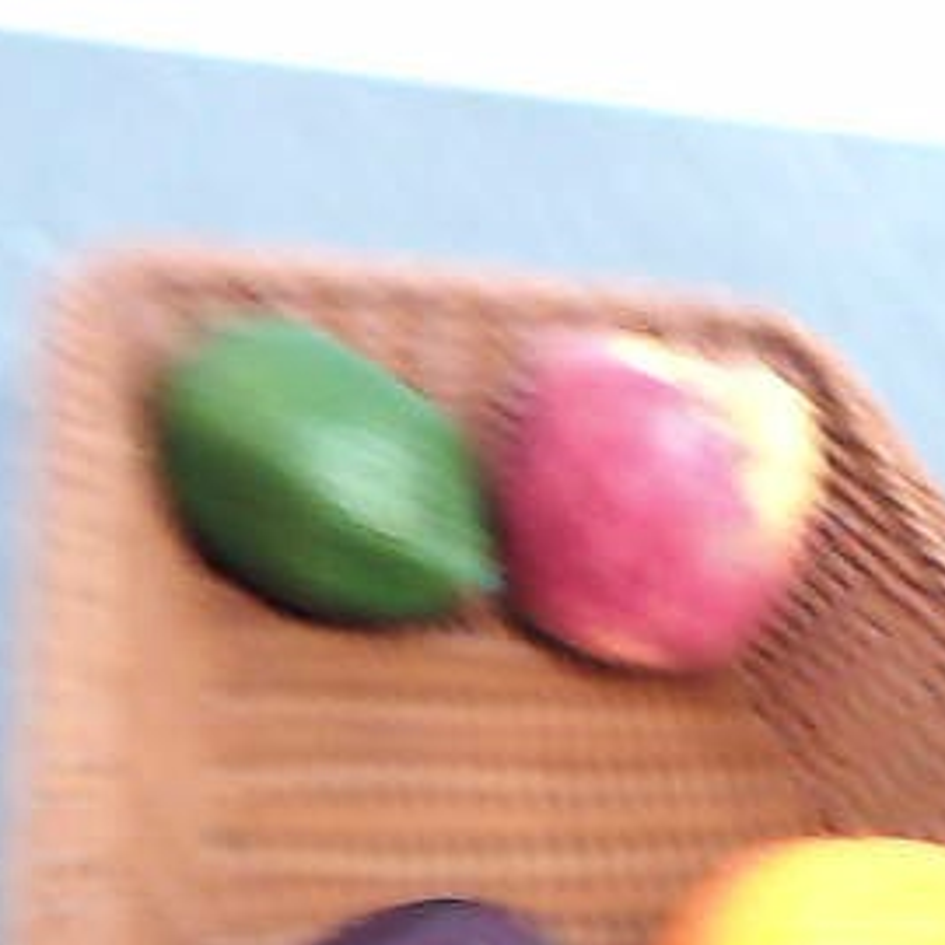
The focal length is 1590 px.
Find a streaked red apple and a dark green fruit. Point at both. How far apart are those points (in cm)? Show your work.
Streaked red apple: pixel (663, 467), depth ≈ 33.1 cm
Dark green fruit: pixel (320, 477), depth ≈ 33.8 cm
Difference across the image ≈ 7.2 cm
Depth difference = 33.8 − 33.1 = 0.7 cm
Straight-line distance = √(difference across the image² + depth difference²) = √(7.2² + 0.7²) = 7.2 cm
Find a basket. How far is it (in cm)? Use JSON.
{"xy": [243, 775], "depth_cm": 32.6}
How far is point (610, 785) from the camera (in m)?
0.345
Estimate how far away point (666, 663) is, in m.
0.355
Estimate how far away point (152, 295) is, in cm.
37.6
